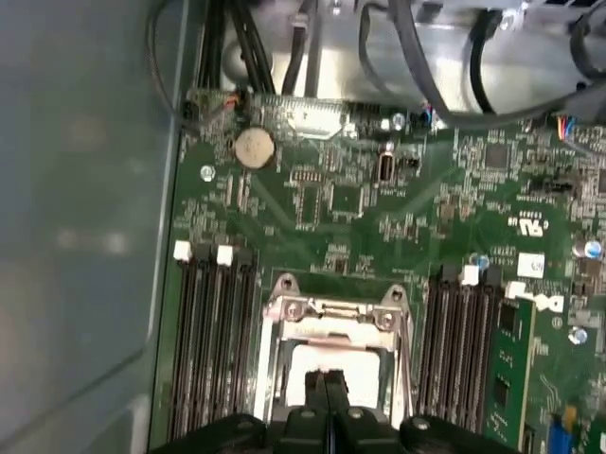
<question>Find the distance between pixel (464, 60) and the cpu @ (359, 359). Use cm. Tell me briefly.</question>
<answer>About 16.9 centimeters, straight-line.</answer>
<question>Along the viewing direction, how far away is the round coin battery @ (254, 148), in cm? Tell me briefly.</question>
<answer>The camera is 18.7 centimeters from the round coin battery @ (254, 148).</answer>
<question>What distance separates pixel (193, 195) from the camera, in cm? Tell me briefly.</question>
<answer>About 19.4 centimeters from the camera.</answer>
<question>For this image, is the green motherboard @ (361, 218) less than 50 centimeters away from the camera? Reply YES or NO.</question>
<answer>YES</answer>
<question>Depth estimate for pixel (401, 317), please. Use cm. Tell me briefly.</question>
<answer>Depth: 18.6 centimeters.</answer>
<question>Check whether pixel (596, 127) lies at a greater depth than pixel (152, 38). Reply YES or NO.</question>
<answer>YES</answer>
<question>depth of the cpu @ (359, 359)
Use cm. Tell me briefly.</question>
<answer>Looks like 18.2 centimeters.</answer>
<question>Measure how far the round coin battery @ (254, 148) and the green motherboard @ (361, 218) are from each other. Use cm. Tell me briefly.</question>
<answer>6.4 centimeters or so.</answer>
